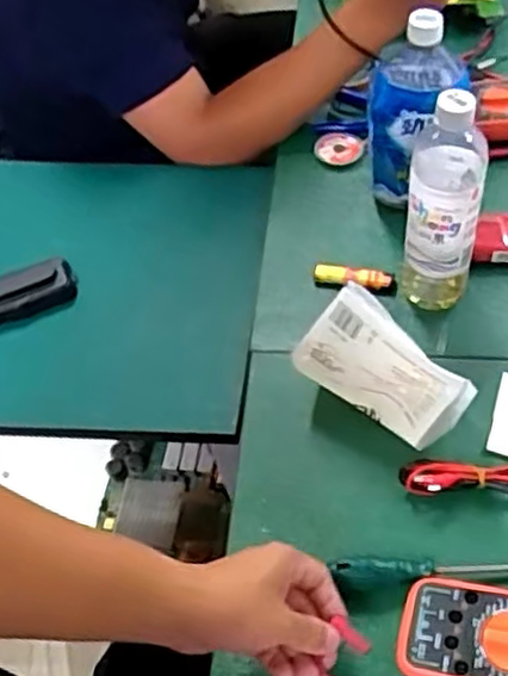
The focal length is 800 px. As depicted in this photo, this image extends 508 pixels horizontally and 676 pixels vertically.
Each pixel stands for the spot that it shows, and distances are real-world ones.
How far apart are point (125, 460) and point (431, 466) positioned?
78.7 centimetres

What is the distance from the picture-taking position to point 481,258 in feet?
2.604

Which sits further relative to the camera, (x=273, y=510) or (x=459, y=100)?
(x=273, y=510)

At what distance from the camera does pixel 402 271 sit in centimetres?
79.7

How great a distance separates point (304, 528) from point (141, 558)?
8.32 inches

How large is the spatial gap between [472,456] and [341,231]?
0.958 feet

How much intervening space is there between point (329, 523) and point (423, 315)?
0.779ft

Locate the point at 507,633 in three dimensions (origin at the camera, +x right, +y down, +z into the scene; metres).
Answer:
(0.183, 0.214, 0.551)

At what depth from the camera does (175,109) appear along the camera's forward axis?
948mm

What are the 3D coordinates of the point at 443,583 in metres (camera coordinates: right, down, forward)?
(0.145, 0.188, 0.591)

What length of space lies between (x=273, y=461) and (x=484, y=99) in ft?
1.633

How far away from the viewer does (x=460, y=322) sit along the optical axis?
765 millimetres

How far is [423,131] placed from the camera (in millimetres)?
762

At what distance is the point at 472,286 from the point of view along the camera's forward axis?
780 mm

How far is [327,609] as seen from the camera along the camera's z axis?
57.1 centimetres

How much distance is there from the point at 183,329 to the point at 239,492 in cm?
21.8

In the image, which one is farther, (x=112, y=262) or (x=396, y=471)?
(x=112, y=262)

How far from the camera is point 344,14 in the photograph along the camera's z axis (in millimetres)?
866

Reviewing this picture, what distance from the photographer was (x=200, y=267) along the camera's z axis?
0.873m

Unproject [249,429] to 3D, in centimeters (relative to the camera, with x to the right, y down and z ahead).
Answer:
(-0.2, 8.2, 70.8)

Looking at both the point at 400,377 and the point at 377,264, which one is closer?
the point at 400,377

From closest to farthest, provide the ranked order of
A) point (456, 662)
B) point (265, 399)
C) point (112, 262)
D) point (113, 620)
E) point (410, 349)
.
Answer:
point (113, 620)
point (456, 662)
point (410, 349)
point (265, 399)
point (112, 262)

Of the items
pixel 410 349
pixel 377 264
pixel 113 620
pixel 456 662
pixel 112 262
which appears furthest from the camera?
pixel 112 262
